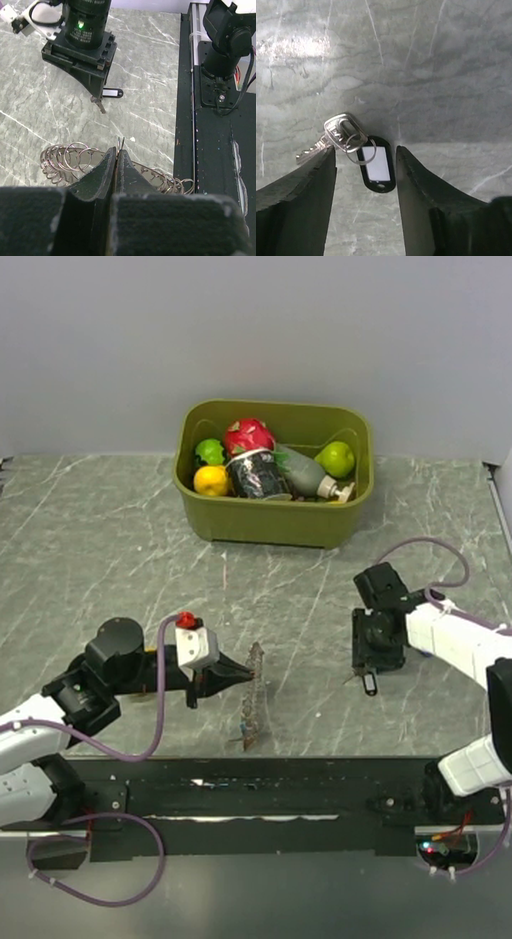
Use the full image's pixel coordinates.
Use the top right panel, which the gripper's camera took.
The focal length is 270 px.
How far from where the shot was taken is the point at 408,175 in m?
0.100

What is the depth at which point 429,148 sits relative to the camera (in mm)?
164

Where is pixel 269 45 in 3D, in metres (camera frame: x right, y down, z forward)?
(-0.056, -0.041, 0.128)

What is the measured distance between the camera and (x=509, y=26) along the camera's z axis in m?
0.121

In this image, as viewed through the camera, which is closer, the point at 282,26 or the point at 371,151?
the point at 282,26

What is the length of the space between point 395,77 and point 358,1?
41 millimetres

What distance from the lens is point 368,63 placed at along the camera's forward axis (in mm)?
133

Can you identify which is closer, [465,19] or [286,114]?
[465,19]

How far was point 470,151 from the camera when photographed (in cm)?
16.5

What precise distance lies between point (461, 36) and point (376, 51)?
0.133 feet

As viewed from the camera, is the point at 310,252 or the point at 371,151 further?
the point at 371,151

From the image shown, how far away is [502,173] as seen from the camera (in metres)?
0.175

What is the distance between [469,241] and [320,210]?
0.251 feet

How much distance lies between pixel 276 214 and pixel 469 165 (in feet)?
0.444

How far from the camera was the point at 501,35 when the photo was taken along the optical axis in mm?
124

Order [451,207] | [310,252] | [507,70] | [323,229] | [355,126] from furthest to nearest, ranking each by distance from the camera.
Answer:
[355,126] → [507,70] → [323,229] → [310,252] → [451,207]

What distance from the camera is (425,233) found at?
0.063m

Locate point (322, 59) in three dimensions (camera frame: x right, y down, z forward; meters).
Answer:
(-0.031, -0.035, 0.132)

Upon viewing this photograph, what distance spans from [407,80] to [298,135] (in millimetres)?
74

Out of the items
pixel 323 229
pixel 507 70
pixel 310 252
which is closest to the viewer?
pixel 310 252

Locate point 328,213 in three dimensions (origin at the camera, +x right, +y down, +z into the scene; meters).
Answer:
(-0.026, 0.040, 0.124)

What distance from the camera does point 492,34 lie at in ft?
0.405
